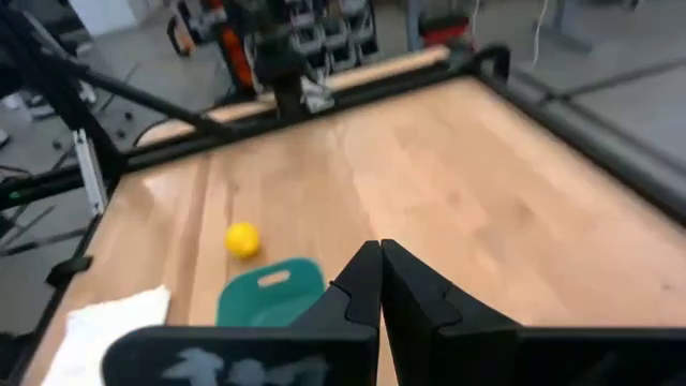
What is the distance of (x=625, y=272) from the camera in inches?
13.05

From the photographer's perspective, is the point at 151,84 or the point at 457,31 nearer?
the point at 457,31

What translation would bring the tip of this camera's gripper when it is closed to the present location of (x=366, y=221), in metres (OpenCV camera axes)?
(0.018, 0.016, 0.343)

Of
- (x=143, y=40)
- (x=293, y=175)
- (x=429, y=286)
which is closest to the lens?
(x=429, y=286)

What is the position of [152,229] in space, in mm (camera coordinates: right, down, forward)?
(-292, 53, 524)

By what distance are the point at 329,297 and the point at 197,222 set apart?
1.639 ft

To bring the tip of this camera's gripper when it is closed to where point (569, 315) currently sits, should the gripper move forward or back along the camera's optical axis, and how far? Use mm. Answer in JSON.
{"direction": "forward", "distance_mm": 204}

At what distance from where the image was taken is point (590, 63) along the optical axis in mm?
2379

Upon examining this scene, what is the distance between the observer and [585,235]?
1.217 ft

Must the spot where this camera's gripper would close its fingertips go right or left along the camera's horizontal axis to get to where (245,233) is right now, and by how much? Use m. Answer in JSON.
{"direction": "left", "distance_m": 0.132}

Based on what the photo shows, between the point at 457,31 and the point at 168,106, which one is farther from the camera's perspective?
the point at 457,31

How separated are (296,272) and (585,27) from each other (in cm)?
349.4

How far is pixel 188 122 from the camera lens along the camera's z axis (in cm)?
63.8

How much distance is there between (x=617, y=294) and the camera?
12.51 inches

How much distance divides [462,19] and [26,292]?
3.15 meters

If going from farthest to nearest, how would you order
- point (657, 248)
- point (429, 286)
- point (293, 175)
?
point (293, 175)
point (657, 248)
point (429, 286)

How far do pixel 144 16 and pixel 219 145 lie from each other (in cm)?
485.3

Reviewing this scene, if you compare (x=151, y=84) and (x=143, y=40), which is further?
(x=143, y=40)

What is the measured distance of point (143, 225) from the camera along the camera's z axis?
0.54m

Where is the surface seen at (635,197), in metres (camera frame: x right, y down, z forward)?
(0.333, 0.003, 0.392)

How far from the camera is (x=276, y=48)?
585mm

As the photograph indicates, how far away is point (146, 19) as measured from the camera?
460.4 centimetres

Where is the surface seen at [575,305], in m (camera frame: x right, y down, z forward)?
(0.214, 0.102, 0.318)

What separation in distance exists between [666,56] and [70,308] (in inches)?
127.67

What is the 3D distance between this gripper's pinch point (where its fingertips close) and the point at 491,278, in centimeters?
29.3

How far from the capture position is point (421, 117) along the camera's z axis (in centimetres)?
61.6

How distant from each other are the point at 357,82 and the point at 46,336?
656 millimetres
